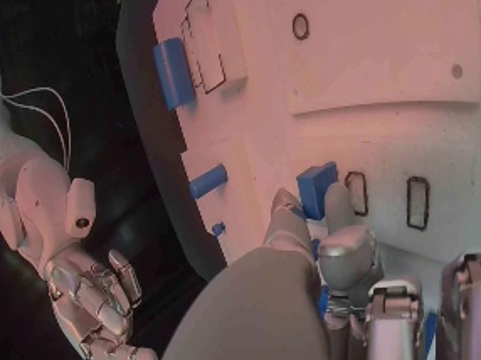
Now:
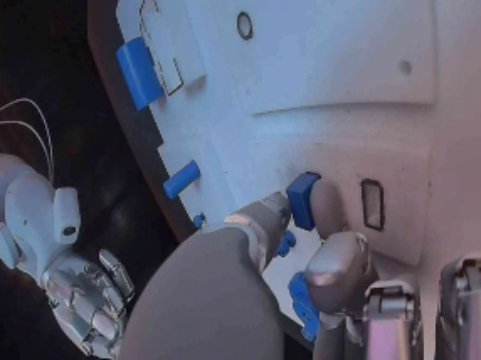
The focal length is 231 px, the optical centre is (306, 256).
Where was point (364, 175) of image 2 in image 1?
[411, 173]
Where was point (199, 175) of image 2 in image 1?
[225, 180]
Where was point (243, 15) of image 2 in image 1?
[299, 17]
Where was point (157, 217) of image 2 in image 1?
[165, 236]
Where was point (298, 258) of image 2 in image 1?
hidden
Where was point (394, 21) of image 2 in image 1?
[447, 30]
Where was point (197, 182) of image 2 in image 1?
[222, 188]
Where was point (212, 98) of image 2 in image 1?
[251, 100]
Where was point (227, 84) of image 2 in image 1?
[271, 86]
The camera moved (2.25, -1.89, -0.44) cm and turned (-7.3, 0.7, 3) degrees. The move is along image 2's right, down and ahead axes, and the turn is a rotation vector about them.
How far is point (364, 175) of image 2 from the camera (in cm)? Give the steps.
In image 1: (411, 173)
Lens distortion: too large to triangulate
Depth ≈ 11.1 cm
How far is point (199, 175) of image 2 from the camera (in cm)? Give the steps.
In image 1: (225, 180)
Lens distortion: too large to triangulate
Depth ≈ 22.5 cm
